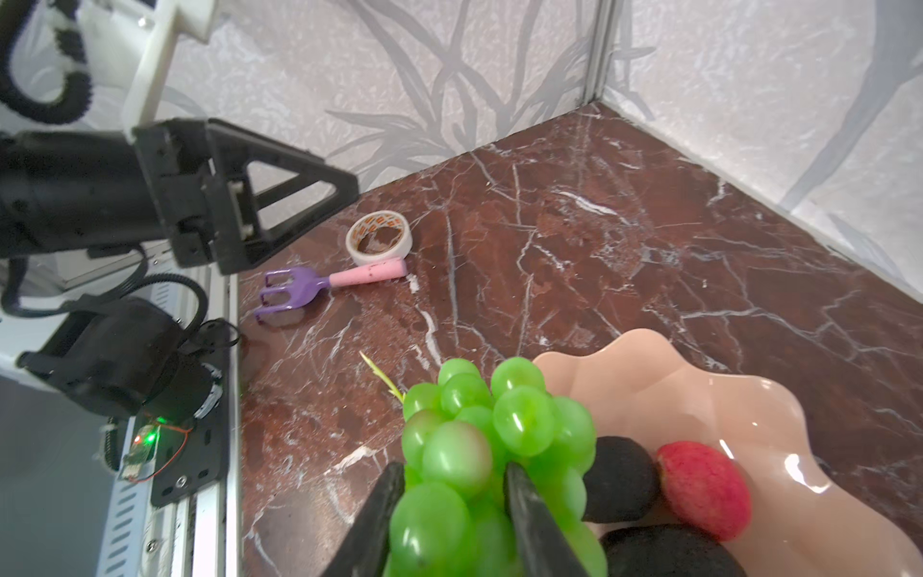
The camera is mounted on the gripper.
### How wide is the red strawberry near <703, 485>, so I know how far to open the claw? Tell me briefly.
5.2 cm

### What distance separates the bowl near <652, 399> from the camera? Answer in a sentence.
I'd say 29.3 cm.

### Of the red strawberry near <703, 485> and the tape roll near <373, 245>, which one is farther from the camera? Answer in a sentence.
I think the tape roll.

